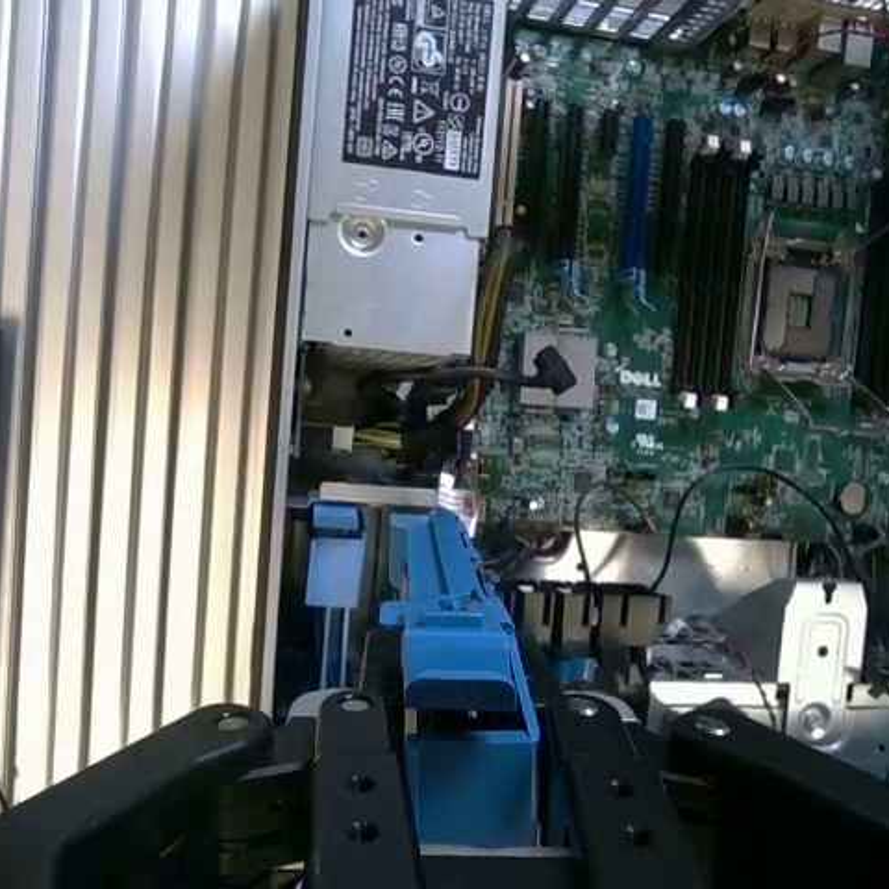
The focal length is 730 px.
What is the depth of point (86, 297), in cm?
41.0
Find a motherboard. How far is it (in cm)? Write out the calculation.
Position in the image: (702, 195)
Edges: (689, 483), (737, 51)
Span in pixels = √((737 − 689)² + (483 − 51)²) = 435 px
Physical span ≈ 26.2 cm
Distance from the camera = focal length × physical span / span in pixels = 730 × 26.2 / 435 = 44.0 cm
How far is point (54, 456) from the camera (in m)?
0.413
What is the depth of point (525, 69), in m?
0.415
